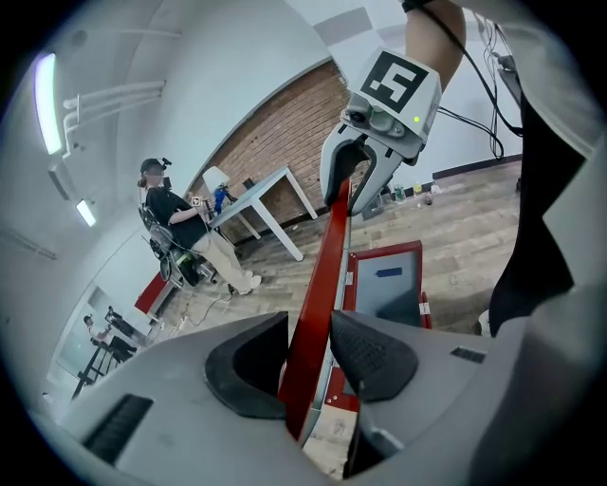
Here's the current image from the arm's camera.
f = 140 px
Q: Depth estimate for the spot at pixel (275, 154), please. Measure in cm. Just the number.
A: 145.1
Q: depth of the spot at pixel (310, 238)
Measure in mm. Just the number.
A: 1586
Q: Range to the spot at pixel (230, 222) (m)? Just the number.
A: 2.394
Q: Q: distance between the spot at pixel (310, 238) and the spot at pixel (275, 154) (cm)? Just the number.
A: 104.0
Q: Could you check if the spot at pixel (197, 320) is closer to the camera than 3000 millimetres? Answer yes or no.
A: yes
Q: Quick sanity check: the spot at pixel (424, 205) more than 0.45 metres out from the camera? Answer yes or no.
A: yes
